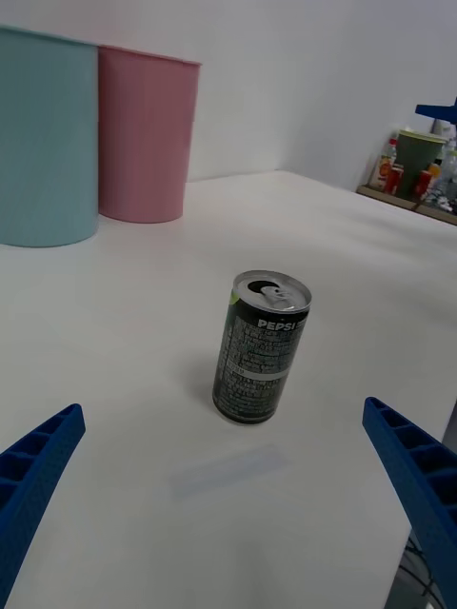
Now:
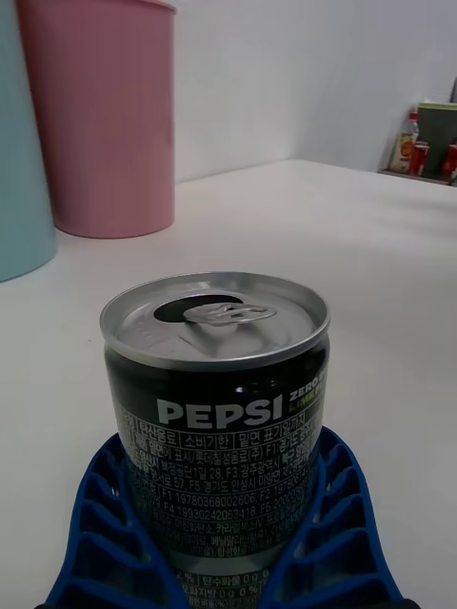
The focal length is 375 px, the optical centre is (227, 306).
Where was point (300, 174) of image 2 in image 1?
[285, 185]
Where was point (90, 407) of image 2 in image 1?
[137, 323]
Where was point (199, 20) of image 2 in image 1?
[216, 56]
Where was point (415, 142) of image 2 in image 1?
[392, 164]
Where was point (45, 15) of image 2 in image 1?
[114, 66]
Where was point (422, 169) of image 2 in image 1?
[395, 189]
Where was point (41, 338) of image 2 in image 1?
[99, 284]
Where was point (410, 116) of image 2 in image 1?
[391, 141]
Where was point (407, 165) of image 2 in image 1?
[383, 184]
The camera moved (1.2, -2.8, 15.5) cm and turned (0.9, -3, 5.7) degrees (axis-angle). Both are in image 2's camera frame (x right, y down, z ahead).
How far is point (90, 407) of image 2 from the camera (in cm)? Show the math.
Match in image 1: (137, 323)
Lens distortion: small
Corrected for the turn = (137, 323) rotated by (-0.9, 3, -5.7) degrees = (160, 336)
Disparity in y = 336 − 407 = -71 px
Pixels from centre = 336 − 306 = 30 px
Depth = (focal length × move down − pixels from centre × move ahead) ÷ disparity = (375 × (-2.8) − 30 × 15.5) ÷ (-71) = (-1050 − 465) ÷ (-71) = -1515 ÷ (-71) = 21.3 cm
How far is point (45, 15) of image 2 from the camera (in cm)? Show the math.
Match in image 1: (114, 66)
Lens distortion: small
Corrected for the turn = (114, 66) rotated by (-0.9, 3, -5.7) degrees = (114, 89)
Disparity in y = 89 − 15 = 74 px
Pixels from centre = 89 − 306 = -217 px
Depth = (focal length × move down − pixels from centre × move ahead) ÷ disparity = (375 × (-2.8) − (-217) × 15.5) ÷ 74 = (-1050 − (-3363.5)) ÷ 74 = 2313.5 ÷ 74 = 31.3 cm
